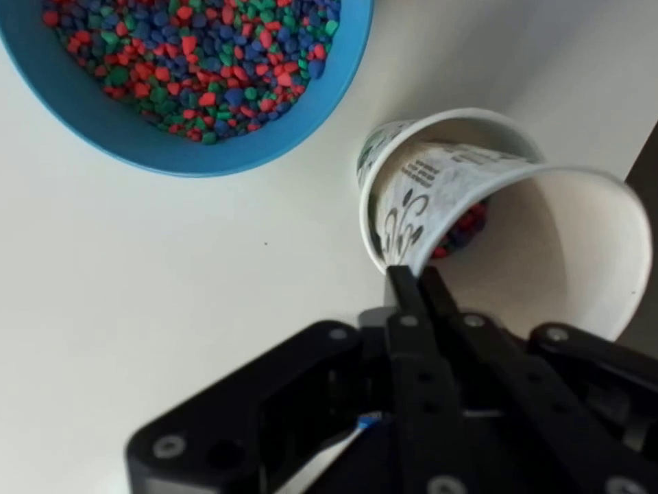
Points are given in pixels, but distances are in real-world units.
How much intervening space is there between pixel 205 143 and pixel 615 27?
26.7 cm

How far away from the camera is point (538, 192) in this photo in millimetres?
225

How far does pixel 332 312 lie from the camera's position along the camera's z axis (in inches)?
14.55

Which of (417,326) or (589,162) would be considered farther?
(589,162)

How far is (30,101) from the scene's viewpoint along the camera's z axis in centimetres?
30.2

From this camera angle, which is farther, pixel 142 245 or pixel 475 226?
pixel 142 245

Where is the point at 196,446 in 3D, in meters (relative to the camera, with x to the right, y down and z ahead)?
(-0.023, 0.034, 0.085)

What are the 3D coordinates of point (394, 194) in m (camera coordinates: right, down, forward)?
(0.029, -0.023, 0.225)

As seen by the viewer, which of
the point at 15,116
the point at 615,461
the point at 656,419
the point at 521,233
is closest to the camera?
the point at 615,461

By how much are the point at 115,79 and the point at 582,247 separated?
0.807ft

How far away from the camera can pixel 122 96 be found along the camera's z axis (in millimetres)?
281

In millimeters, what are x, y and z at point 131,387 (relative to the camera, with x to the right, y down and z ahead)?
(-148, 106, 374)

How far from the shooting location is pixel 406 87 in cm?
32.2

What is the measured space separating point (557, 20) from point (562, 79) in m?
0.037

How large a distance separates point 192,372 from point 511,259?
0.812 feet

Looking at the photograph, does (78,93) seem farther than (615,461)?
Yes

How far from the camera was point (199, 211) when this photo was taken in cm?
33.5

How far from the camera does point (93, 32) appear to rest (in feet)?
0.863

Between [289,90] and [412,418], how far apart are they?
234 mm

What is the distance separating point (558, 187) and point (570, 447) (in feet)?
0.502

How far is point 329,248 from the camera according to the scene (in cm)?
35.3

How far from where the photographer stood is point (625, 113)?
34.2 cm

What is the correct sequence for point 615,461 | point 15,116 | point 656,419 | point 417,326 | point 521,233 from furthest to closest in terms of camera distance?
point 15,116 → point 521,233 → point 417,326 → point 656,419 → point 615,461
